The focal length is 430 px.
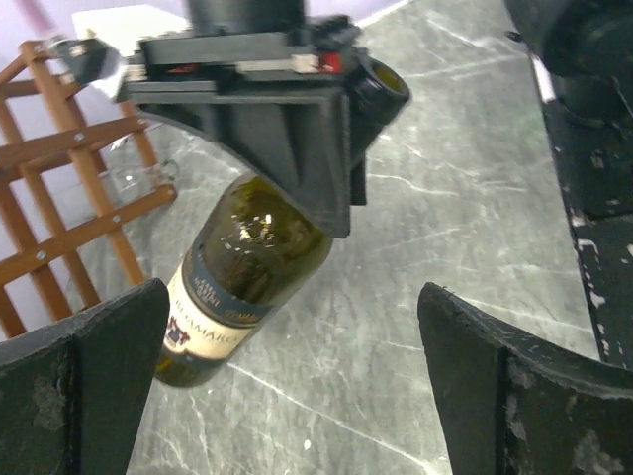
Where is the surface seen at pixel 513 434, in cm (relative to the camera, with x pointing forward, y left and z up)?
(8.1, -3.8, -3.8)

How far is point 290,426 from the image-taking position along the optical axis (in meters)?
0.37

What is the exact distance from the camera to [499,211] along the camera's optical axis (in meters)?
0.35

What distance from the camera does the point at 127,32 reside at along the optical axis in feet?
0.73

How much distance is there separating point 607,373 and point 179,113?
191mm

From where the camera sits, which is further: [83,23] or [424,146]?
[424,146]

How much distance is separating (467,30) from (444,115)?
0.348ft

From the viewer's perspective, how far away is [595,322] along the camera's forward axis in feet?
0.94

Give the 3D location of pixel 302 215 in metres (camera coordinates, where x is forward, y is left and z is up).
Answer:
(0.245, 0.008, 0.013)

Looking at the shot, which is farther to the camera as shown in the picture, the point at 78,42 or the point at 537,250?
the point at 537,250

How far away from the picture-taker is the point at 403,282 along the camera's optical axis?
37.1cm

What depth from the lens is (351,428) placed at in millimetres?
343

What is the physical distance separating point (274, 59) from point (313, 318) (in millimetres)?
275

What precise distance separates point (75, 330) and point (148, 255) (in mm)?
529

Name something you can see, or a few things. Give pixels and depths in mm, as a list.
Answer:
- bottle (237, 287): 258 mm

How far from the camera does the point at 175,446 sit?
0.43 meters

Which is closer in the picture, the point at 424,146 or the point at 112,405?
the point at 112,405

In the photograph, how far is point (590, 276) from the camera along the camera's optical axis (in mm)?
295
